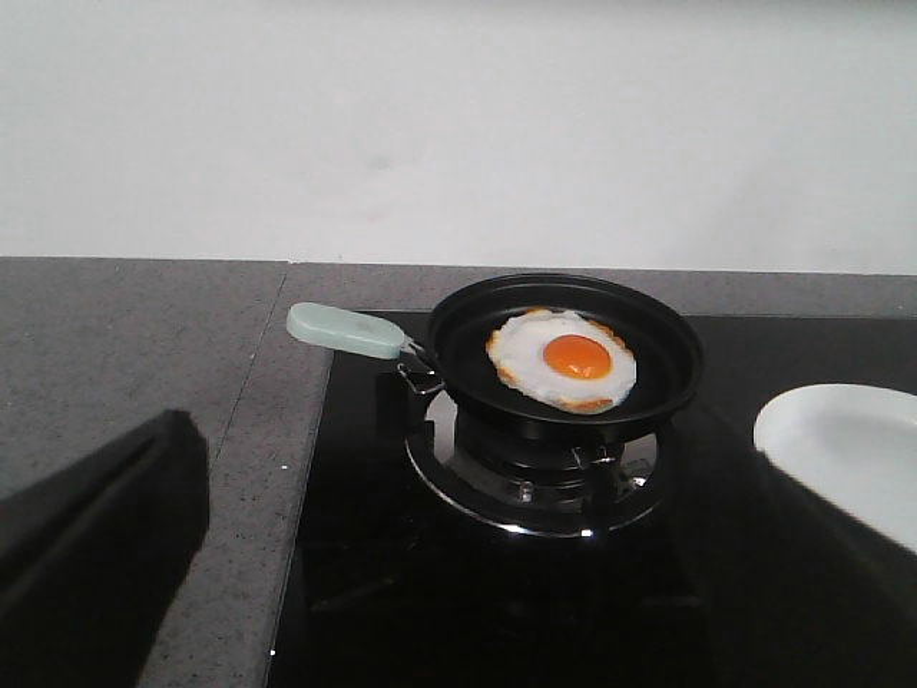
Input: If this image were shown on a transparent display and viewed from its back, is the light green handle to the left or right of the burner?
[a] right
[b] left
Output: a
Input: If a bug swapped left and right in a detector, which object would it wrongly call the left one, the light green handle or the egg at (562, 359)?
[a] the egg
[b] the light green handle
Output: a
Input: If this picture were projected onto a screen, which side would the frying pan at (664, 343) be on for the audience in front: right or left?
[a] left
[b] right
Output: b
